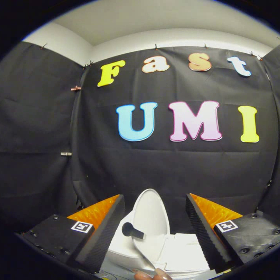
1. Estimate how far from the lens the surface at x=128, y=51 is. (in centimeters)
I'd say 114.8 cm.
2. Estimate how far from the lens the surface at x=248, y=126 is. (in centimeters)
I'd say 62.6 cm.
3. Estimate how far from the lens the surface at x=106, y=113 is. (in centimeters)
I'd say 100.2 cm.
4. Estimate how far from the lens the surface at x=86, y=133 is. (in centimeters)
I'd say 106.2 cm.
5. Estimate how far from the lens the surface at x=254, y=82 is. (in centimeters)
I'd say 62.0 cm.
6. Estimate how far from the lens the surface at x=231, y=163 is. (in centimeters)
I'd say 64.3 cm.
